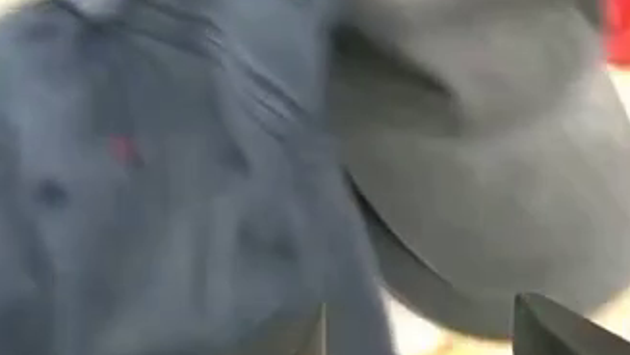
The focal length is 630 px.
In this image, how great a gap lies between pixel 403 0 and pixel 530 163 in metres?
0.09

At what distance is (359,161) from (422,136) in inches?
1.15

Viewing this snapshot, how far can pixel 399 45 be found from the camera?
0.21 meters

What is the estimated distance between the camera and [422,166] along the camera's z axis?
0.833 ft

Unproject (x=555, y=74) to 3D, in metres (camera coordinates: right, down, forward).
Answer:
(0.093, -0.040, 0.237)

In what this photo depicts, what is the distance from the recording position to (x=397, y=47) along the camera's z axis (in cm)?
21.2

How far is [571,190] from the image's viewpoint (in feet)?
0.85

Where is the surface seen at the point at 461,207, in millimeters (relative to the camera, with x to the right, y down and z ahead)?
(62, 13, 260)

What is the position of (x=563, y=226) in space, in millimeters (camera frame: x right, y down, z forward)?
(108, 21, 263)

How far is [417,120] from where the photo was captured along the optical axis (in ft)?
0.79

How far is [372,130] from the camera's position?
0.25 m

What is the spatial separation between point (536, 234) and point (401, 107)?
0.277 ft

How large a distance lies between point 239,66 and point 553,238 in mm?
159

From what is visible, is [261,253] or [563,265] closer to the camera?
[261,253]

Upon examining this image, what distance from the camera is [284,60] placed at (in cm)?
18.7

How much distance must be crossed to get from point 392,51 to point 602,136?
11.5 centimetres

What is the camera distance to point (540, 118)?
247 millimetres

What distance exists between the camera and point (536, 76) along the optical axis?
0.23 m

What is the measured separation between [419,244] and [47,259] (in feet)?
0.49

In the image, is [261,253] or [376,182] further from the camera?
[376,182]
